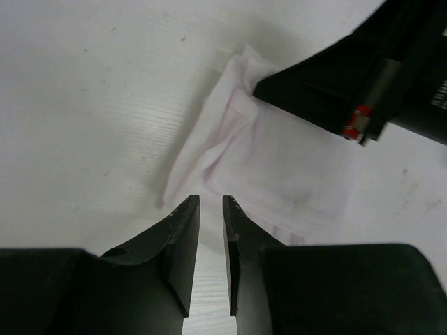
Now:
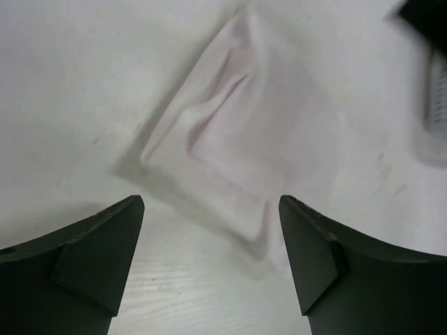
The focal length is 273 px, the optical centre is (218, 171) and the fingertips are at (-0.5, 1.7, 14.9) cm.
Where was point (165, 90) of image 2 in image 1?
[176, 136]
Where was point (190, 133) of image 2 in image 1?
[204, 171]
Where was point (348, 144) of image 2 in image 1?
[364, 163]
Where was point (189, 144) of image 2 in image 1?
[205, 178]
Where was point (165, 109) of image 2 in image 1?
[179, 152]
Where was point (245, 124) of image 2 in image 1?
[252, 159]
